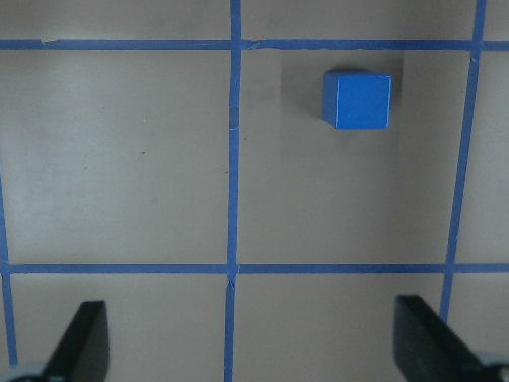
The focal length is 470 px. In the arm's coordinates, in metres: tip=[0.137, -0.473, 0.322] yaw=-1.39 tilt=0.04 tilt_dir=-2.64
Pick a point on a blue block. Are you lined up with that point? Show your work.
Blue block: at (356, 95)
Spot straight below the gripper: (223, 151)
Offset right in the image ≈ 0.119 m
Offset up in the image ≈ 0.057 m
Image right, in the arm's axes = (cos(yaw), sin(yaw)) = (cos(-1.39), sin(-1.39)) = (0.180, -0.984)
Image up, in the arm's axes = (-sin(yaw), cos(yaw)) = (0.984, 0.180)
Move = offset right × image right + offset up × image up = 0.119 × (0.180, -0.984) + 0.057 × (0.984, 0.180) = (0.078, -0.107) m
New position = tip + move = (0.137, -0.473) + (0.078, -0.107) = (0.215, -0.580) m
Distance to move = √(0.078² + (-0.107)²) = 0.132 m
Lined up (within 0.02 m)? 0.132 ≥ 0.02, so no
